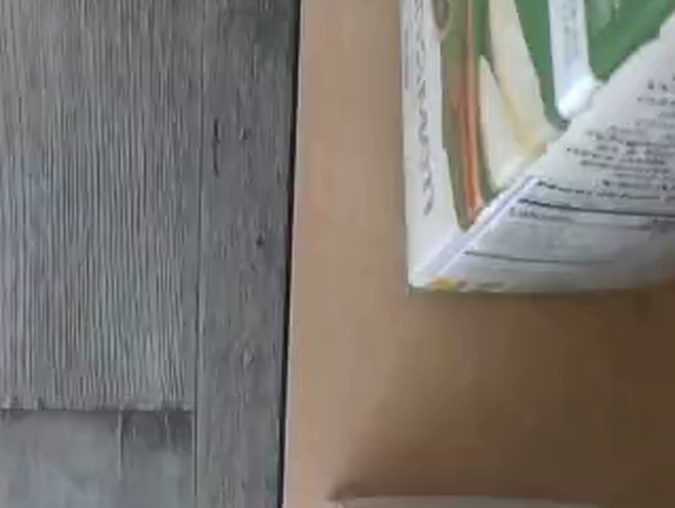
Not the pixel distance, the real one: how far is point <83, 418> from point <394, 58>? [cm] Return JSON.
Answer: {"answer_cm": 14.9}
Depth to point <354, 53>, please. [cm] Return JSON.
Answer: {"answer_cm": 33.5}
What depth would a depth sensor at the camera report for point <331, 373>? [cm] Return JSON.
Answer: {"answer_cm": 31.9}
For point <513, 176> and point <83, 418>, which is farther from the camera? Return JSON.
Answer: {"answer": "point <83, 418>"}
Can you tell if point <394, 58> is more than 16 centimetres away from the camera? Return JSON.
Answer: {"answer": true}
what is distance of point <34, 363> to the camera
[cm] Return JSON.
Answer: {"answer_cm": 39.4}
How far away does point <350, 70> sit from the point where this was shot? [cm] Return JSON.
Answer: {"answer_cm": 33.4}
